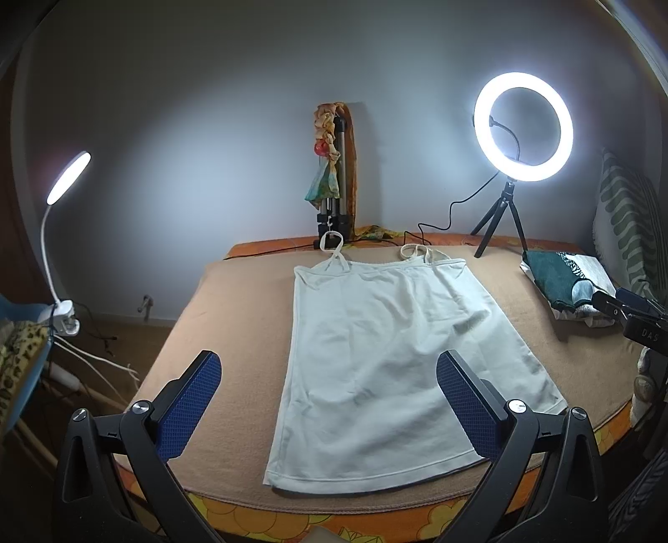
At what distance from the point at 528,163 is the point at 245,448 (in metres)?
0.739

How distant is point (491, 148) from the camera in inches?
16.60

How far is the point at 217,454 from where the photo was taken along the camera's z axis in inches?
8.15

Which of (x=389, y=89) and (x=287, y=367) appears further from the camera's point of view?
(x=389, y=89)

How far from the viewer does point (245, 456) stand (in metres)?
0.208

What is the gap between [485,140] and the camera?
0.415 m

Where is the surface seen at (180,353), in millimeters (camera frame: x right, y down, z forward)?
(-230, 120, 337)

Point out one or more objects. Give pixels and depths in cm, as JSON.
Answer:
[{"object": "tan blanket", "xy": [234, 318], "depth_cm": 40.2}, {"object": "white camisole", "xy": [388, 359], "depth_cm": 29.5}]

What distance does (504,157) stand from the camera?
1.381 feet

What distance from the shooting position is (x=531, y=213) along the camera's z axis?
0.588m

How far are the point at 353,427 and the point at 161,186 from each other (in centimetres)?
73.2

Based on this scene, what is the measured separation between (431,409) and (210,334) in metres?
0.333

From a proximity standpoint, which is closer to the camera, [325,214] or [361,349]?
[361,349]

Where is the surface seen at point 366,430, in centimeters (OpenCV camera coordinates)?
(3.8, 15.8, 22.6)

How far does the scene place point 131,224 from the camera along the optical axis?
63.9 centimetres

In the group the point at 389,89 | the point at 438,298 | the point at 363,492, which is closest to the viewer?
the point at 363,492

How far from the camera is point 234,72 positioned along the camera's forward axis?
1.406ft

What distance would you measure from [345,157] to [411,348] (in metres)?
0.409
